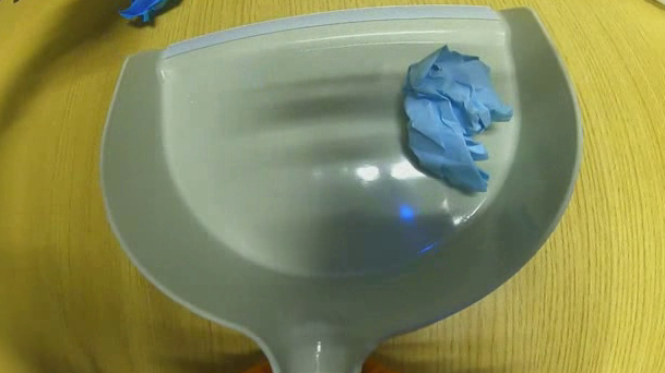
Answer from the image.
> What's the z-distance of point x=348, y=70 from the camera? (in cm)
About 16.4 centimetres.
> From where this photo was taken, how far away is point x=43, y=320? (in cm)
I'd estimate 17.8 centimetres.
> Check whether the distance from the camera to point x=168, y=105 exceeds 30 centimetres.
No.
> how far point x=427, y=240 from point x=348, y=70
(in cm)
Estimated: 9.5 centimetres.
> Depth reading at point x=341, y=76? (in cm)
Point x=341, y=76 sits about 16.5 centimetres away.
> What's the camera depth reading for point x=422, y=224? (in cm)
Roughly 14.6 centimetres.
